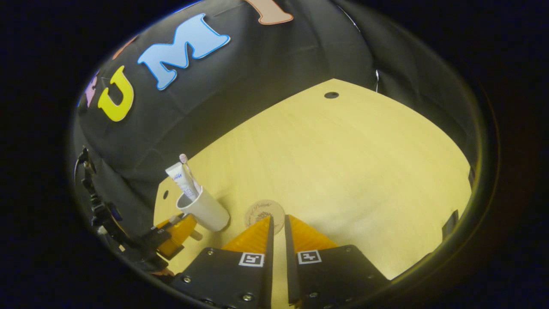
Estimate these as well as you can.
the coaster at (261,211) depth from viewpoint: 27.3 centimetres.
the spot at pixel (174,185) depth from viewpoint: 55.5 centimetres.
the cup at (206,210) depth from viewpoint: 23.6 centimetres.
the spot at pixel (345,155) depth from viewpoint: 28.1 centimetres.
